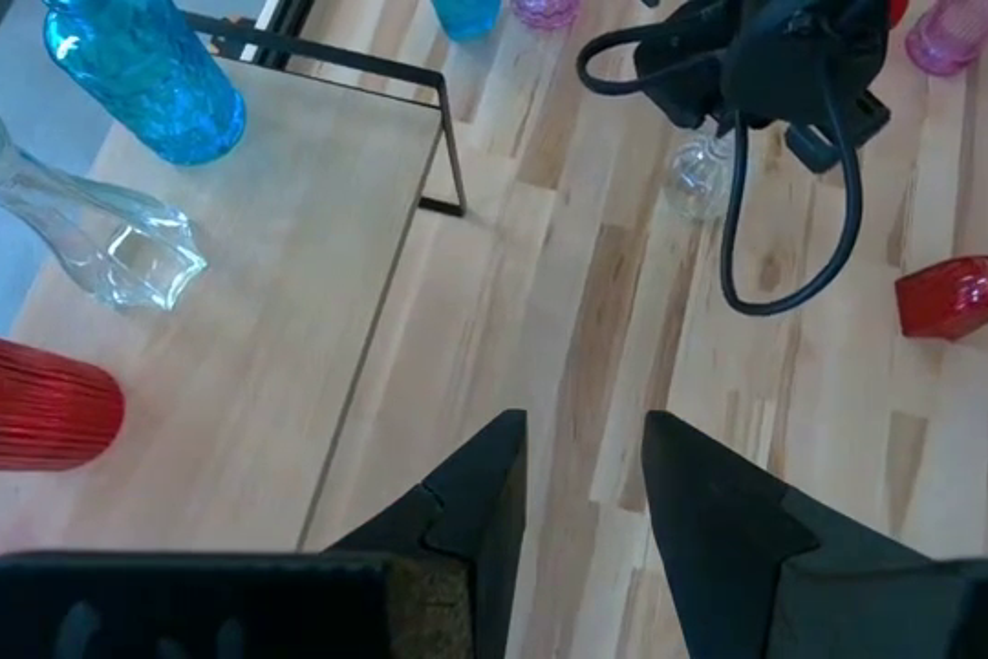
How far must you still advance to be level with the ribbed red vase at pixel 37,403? 0.143 metres.
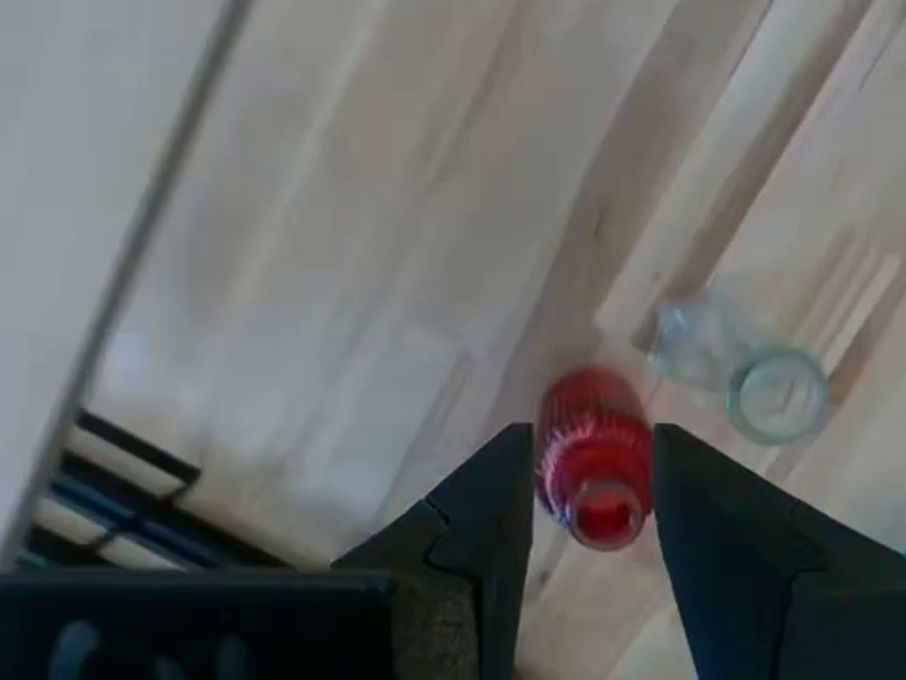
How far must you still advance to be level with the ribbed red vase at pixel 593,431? 0.129 metres.
